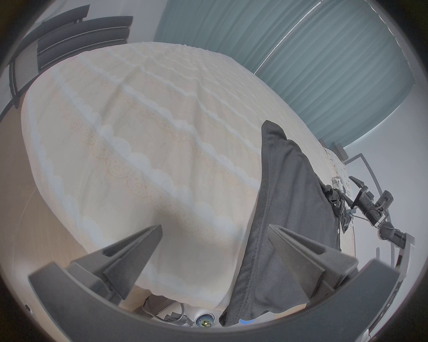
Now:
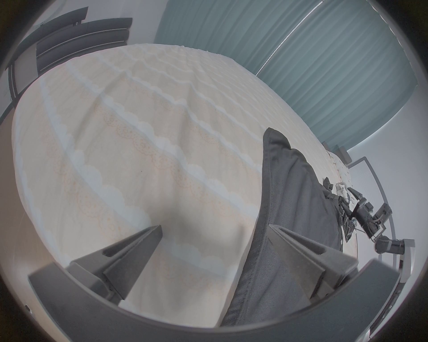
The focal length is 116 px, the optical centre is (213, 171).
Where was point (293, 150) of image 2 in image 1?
[289, 141]
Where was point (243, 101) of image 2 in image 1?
[243, 97]
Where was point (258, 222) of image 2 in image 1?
[259, 193]
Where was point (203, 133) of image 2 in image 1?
[211, 120]
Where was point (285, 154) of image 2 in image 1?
[281, 143]
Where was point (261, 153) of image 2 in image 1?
[260, 140]
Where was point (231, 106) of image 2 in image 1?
[233, 101]
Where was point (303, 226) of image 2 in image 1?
[299, 204]
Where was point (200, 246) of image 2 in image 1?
[214, 206]
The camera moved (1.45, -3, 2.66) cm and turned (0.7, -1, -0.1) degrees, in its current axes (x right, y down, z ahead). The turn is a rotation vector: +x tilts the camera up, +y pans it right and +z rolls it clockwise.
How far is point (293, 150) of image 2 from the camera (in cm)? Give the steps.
Match in image 1: (289, 141)
Lens distortion: too large to triangulate
Estimated depth: about 27.8 cm
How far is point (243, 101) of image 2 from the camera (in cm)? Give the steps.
Match in image 1: (243, 97)
Lens distortion: too large to triangulate
Estimated depth: about 29.8 cm
